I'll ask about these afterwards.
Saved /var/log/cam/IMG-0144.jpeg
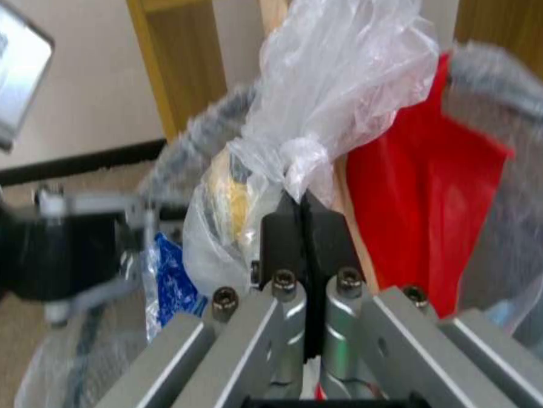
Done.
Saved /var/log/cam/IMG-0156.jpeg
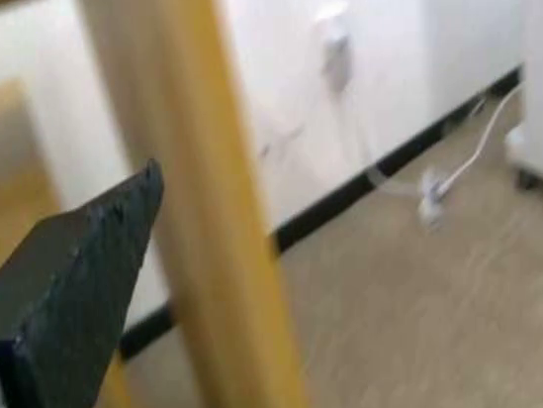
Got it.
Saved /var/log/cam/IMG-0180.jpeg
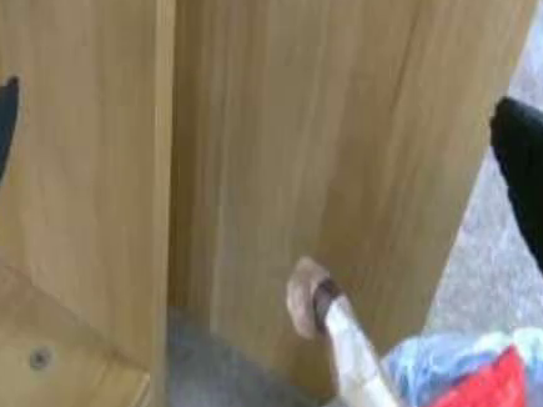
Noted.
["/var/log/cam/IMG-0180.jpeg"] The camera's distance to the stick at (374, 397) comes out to 22.8 cm.
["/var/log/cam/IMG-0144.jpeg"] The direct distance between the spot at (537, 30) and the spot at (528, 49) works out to 2.6 cm.
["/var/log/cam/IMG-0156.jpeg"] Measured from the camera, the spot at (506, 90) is 146.1 cm away.
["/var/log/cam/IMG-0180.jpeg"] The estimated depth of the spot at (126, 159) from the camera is 33.7 cm.
